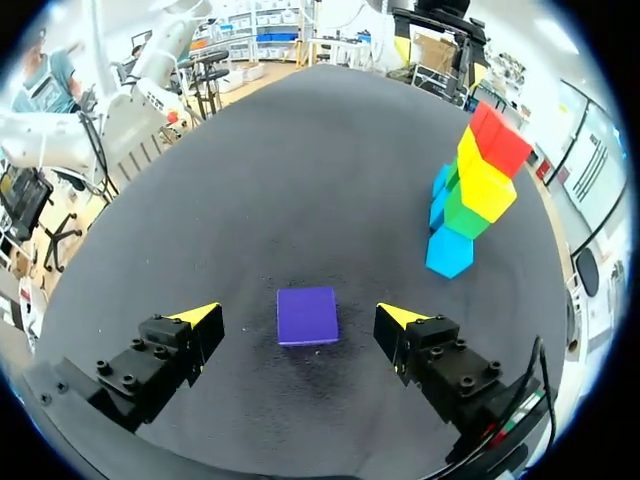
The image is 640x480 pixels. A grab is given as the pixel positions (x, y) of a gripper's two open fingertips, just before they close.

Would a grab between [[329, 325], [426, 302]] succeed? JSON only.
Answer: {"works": false, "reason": "finger_hits_object"}

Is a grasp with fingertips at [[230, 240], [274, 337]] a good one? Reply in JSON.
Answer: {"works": false, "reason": "finger_hits_object"}

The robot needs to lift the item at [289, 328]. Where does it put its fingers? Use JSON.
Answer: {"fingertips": [[262, 321], [347, 319]]}

